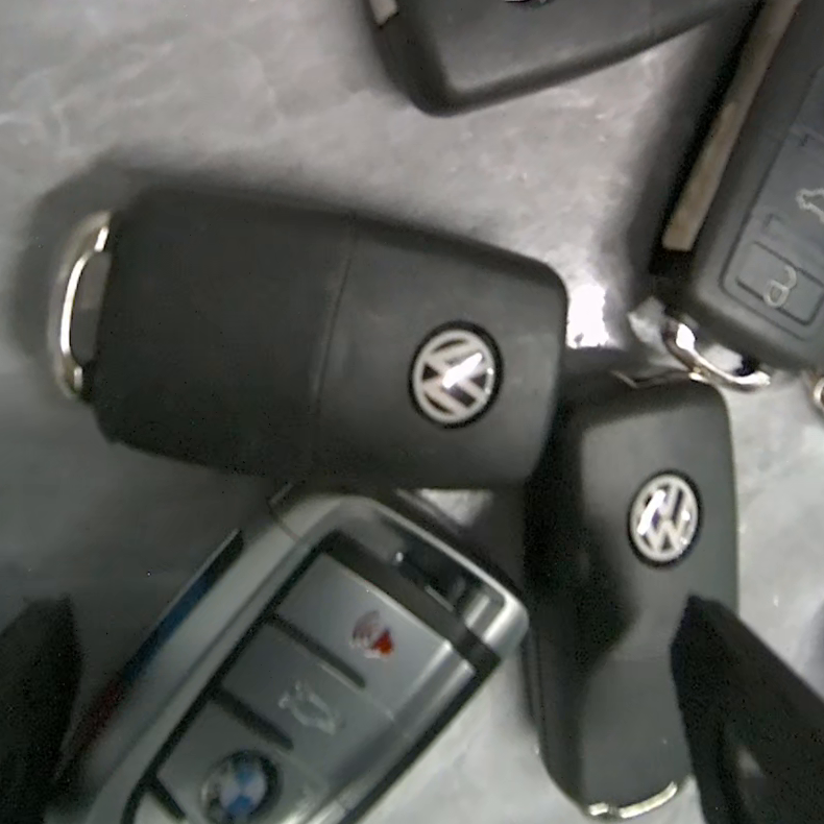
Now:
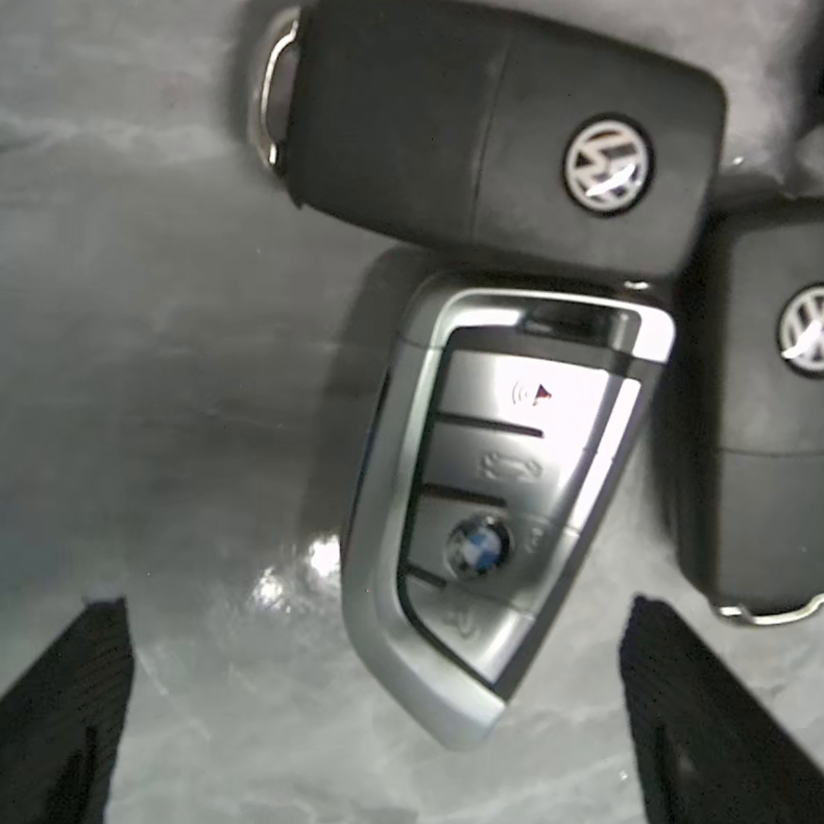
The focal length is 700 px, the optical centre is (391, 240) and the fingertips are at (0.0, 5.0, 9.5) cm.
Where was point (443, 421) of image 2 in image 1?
[279, 629]
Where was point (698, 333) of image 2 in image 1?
[553, 529]
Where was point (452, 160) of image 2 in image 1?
[289, 384]
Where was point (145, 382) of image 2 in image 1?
out of view
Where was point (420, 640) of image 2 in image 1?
out of view
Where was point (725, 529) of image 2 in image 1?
[589, 732]
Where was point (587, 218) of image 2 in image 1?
[436, 432]
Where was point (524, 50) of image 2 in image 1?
[364, 260]
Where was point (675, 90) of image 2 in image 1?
[519, 292]
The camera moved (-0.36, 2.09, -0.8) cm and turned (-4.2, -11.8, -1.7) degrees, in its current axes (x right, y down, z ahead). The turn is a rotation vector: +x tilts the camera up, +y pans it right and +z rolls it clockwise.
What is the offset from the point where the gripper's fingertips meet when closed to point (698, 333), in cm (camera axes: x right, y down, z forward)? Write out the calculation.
Match in image 1: (553, 529)
Lens distortion: small
Corrected for the turn = (553, 529) rotated by (4.2, 11.8, 1.7) degrees = (699, 495)
Parallax in y = 495 − 333 = 162 px
Pixels from centre = 495 − 240 = 255 px
Depth = (focal length × move down − pixels from centre × move ahead) / parallax = (700 × 2.09 − 255 × (-0.8)) / 162 = (1463 − (-204)) / 162 = 1667 / 162 = 10.3 cm
Right of the camera = (x − centre x) × depth / focal length = (698 − 391) × 10.3 / 700 = 4.5 cm
Down from the camera = (y − centre y) × depth / focal length = (333 − 240) × 10.3 / 700 = 1.4 cm
Offset = (right, down, depth) − fingertips = (4.5, 1.4, 10.3) − (0.0, 5.0, 9.5) = (4.5, -3.6, 0.8) cm
Between the fingers? no
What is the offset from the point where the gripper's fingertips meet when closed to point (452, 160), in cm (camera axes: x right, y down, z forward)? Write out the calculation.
Match in image 1: (289, 384)
Lens distortion: small
Corrected for the turn = (289, 384) rotated by (4.2, 11.8, 1.7) degrees = (431, 329)
Parallax in y = 329 − 160 = 169 px
Pixels from centre = 329 − 240 = 89 px
Depth = (focal length × move down − pixels from centre × move ahead) / parallax = (700 × 2.09 − 89 × (-0.8)) / 169 = (1463 − (-71.2)) / 169 = 1534.2 / 169 = 9.1 cm
Right of the camera = (x − centre x) × depth / focal length = (452 − 391) × 9.1 / 700 = 0.8 cm
Down from the camera = (y − centre y) × depth / focal length = (160 − 240) × 9.1 / 700 = -1.0 cm
Offset = (right, down, depth) − fingertips = (0.8, -1.0, 9.1) − (0.0, 5.0, 9.5) = (0.8, -6.0, -0.4) cm
Between the fingers? no
